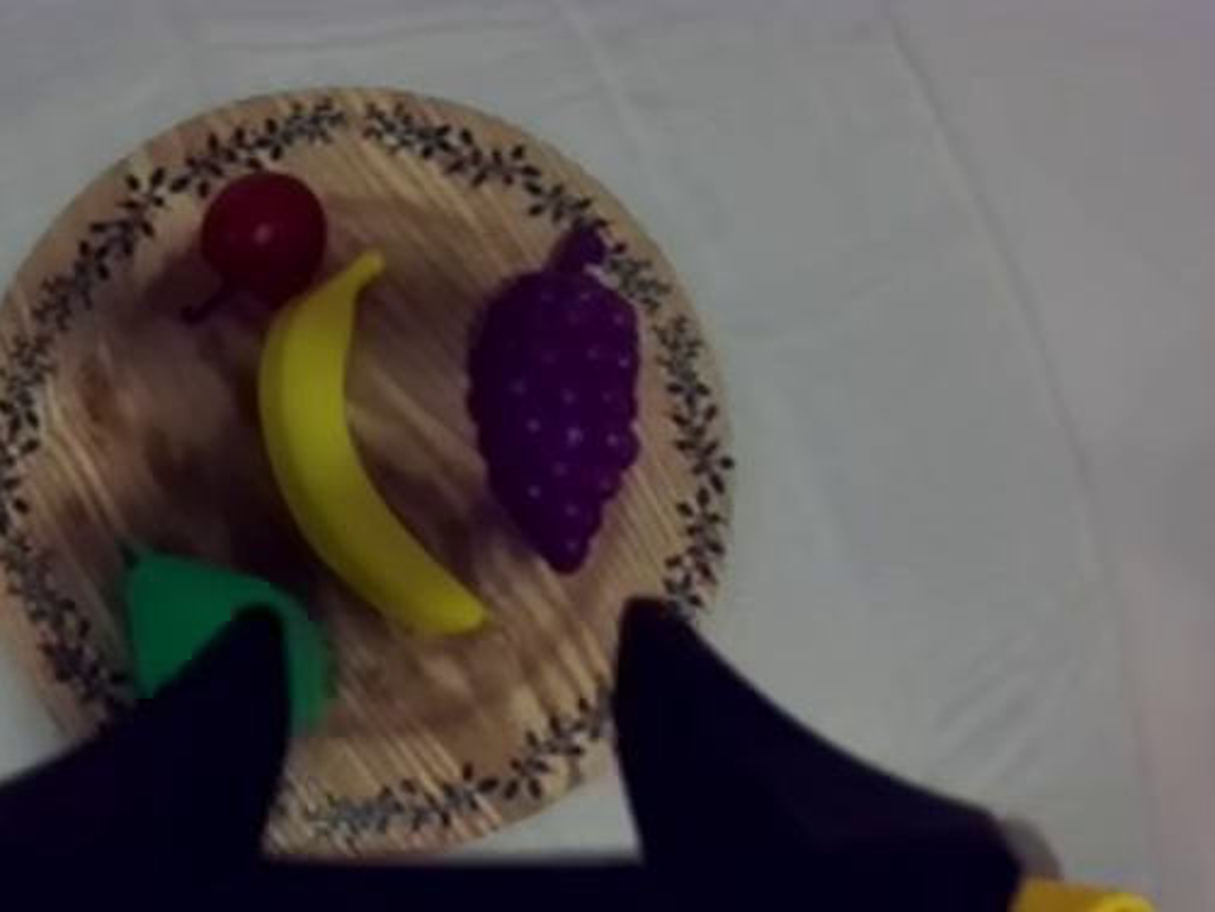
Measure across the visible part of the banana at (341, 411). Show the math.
Physical size ≈ 12.2 cm
Opposite edges: (307, 293), (401, 619)
Size in the image = √((401 - 307)² + (619 - 293)²) = 339 px
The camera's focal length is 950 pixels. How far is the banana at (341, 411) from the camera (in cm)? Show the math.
Distance from the camera = focal length · physical size / size in the image = 950 · 12.2 / 339 = 34.2 cm
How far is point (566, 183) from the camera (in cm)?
38.4
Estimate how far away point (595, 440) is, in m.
0.34
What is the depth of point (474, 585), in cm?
36.7
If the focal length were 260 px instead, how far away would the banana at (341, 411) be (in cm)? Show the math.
Distance from the camera = focal length · physical size / size in the image = 260 · 12.2 / 339 = 9.4 cm
